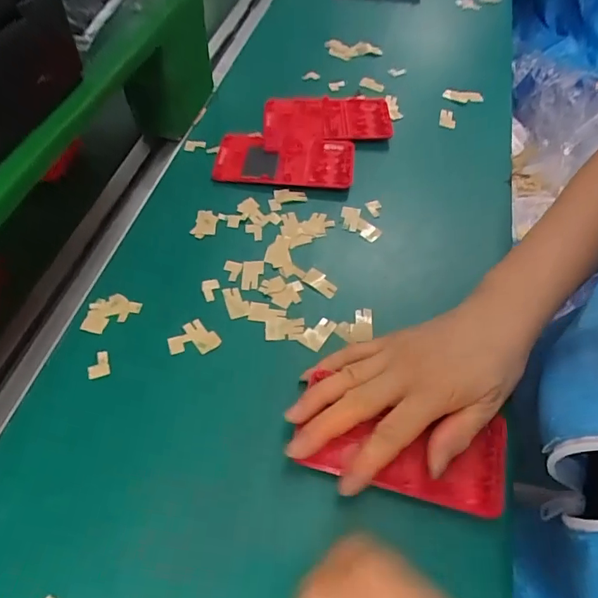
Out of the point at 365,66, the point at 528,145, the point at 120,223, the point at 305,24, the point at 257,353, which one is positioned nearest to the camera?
the point at 257,353

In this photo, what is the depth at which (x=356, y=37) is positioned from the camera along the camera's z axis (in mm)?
743

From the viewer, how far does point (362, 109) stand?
1.585ft

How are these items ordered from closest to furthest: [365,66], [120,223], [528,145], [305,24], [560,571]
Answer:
[560,571] < [120,223] < [365,66] < [305,24] < [528,145]

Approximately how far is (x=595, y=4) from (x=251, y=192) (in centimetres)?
71.6

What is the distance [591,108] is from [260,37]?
51.9 cm

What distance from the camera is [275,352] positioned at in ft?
1.088

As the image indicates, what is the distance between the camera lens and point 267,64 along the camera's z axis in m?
0.751

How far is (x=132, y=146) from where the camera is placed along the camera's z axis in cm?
47.3

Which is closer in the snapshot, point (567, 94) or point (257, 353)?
point (257, 353)

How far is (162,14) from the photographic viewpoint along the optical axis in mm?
419

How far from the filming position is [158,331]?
341 millimetres

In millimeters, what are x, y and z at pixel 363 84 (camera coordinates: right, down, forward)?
(68, -227, 520)

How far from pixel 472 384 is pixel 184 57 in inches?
14.82

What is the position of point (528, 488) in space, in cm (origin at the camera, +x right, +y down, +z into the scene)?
(14.9, 12.4, 31.4)

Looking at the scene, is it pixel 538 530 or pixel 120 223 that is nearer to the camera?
pixel 538 530

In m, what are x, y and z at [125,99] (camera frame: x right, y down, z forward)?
(-0.152, -0.175, 0.431)

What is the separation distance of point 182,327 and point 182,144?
0.676 feet

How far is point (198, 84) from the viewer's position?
1.563 feet

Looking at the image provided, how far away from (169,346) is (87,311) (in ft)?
0.216

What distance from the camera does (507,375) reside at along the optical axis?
281 mm

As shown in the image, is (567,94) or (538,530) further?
(567,94)

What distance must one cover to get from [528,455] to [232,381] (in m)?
0.203
